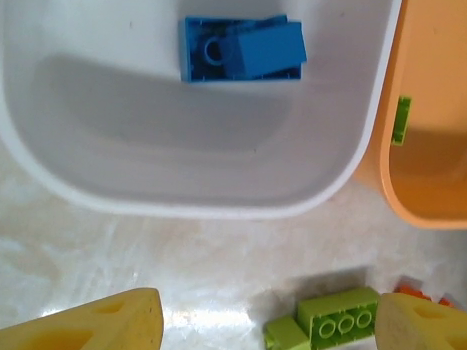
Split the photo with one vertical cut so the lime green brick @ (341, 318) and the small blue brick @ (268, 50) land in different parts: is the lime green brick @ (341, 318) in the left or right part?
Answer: right
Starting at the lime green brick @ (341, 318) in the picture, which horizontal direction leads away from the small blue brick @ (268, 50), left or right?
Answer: right
